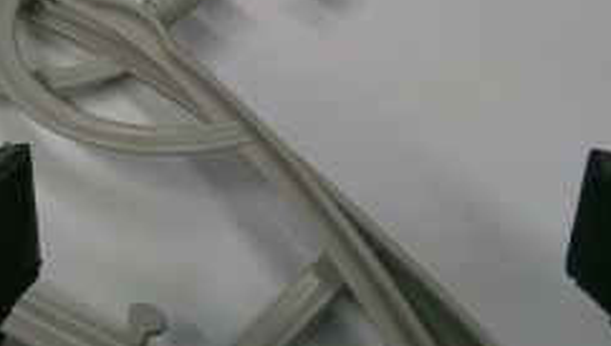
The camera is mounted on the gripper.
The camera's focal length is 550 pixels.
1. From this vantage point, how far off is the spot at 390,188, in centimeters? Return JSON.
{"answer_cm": 17.2}
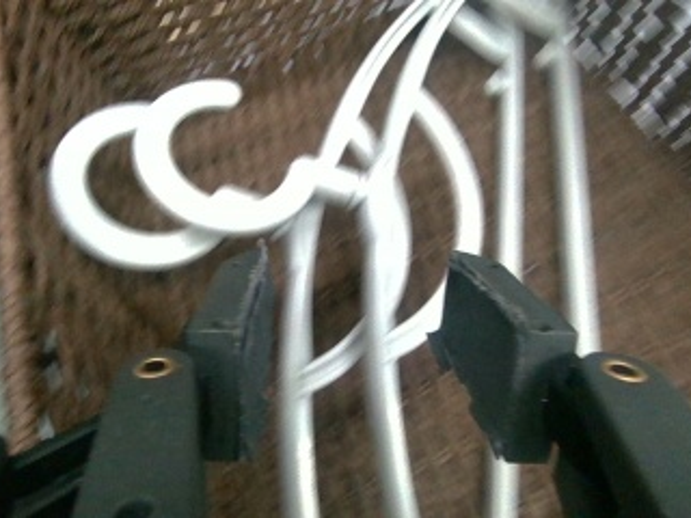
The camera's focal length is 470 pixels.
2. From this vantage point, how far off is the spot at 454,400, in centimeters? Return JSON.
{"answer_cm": 20.3}
